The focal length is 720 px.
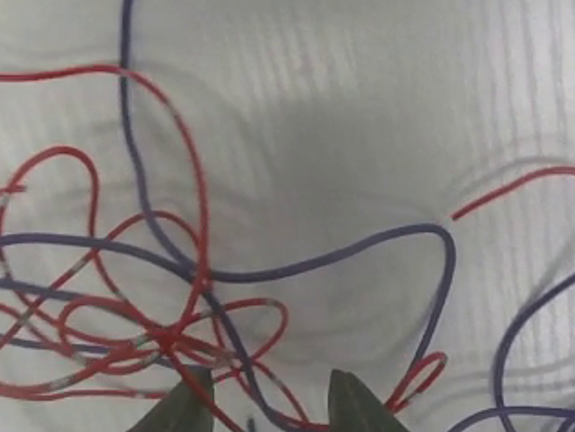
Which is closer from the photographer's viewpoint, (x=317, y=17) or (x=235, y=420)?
(x=317, y=17)

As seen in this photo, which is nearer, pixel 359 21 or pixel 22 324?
pixel 359 21

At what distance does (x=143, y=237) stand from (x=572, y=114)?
0.095m

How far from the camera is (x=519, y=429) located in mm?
163

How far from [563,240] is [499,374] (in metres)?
0.033

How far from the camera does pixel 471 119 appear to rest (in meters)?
0.151

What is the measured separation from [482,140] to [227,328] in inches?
2.77

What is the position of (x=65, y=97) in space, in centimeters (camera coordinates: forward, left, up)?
(16.1, 4.9, 2.6)

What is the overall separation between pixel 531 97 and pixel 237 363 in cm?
8.7

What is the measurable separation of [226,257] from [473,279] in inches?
2.18

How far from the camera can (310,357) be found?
0.545ft

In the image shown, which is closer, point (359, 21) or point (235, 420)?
point (359, 21)

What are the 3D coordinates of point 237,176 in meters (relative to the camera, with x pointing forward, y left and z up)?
(0.160, 0.011, 0.008)

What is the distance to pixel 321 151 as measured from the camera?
15.6 cm

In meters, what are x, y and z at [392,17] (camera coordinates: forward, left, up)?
(0.149, -0.021, 0.039)

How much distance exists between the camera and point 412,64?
0.151 meters

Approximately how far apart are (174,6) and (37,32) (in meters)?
0.031

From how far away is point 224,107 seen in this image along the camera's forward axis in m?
0.157

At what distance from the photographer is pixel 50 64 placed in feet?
0.527

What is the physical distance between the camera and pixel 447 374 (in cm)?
16.3

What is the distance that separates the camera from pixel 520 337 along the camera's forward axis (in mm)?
159
